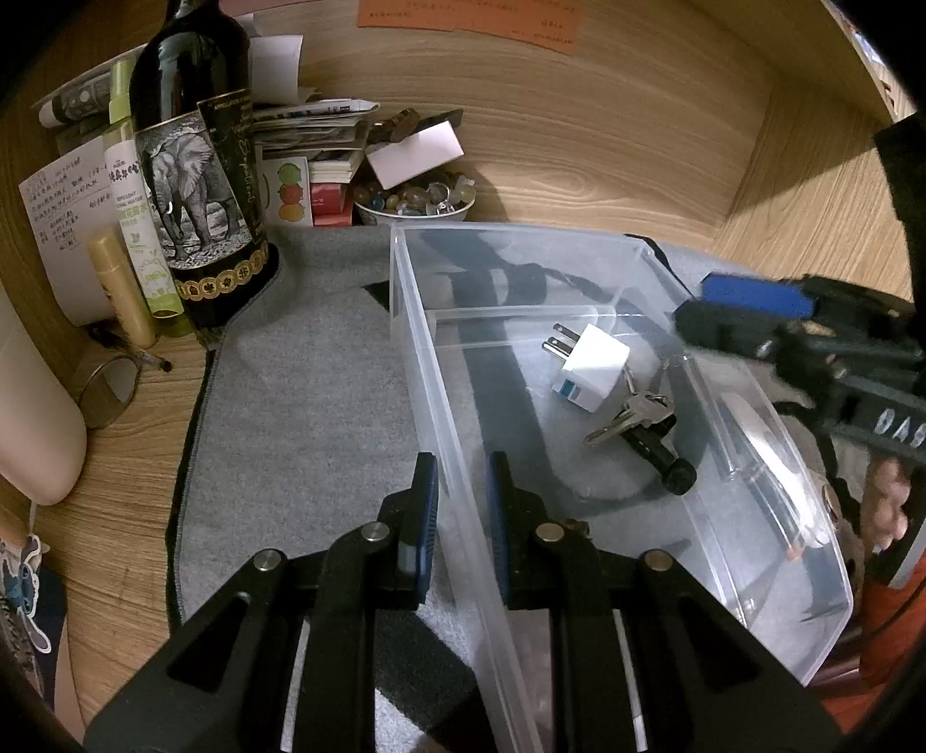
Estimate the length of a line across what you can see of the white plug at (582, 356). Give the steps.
Actual size: about 4.2 cm
Edges: (560, 394), (600, 329)
Size in pixels = sqrt((600 - 560)^2 + (394 - 329)^2) = 76 px
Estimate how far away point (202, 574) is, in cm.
11.1
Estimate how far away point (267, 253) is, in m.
0.190
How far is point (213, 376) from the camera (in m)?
0.166
